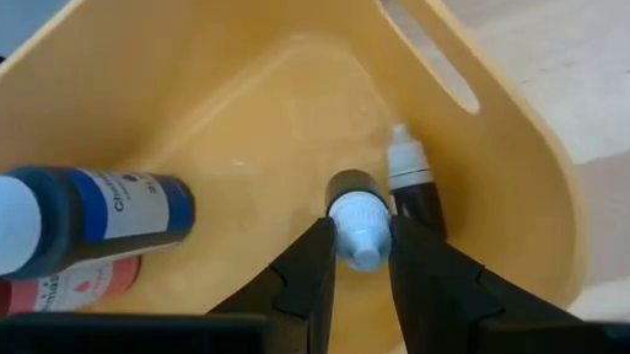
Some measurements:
Operator: Quick one: how much further out is point x=496, y=58 than the small bottle @ x=356, y=216?
Robot: 7.0 cm.
Operator: closer one? point x=413, y=293 / the yellow tray @ x=506, y=149
Robot: Point x=413, y=293.
Operator: I need to know which is nearer the camera, point x=397, y=87 or point x=55, y=94.
Robot: Point x=55, y=94.
Operator: Tell me how far it is between the small bottle @ x=356, y=216 and the yellow tray @ x=506, y=149.
Robot: 5.3 cm.
Operator: What is the distance between the camera and point x=107, y=51?
Robot: 13.1 cm.
Operator: quick check: point x=143, y=38 or point x=170, y=241 closer to cam?
Robot: Point x=143, y=38.
Operator: Please compute the straight-line distance between point x=397, y=87 and point x=170, y=241.
Robot: 12.0 cm.
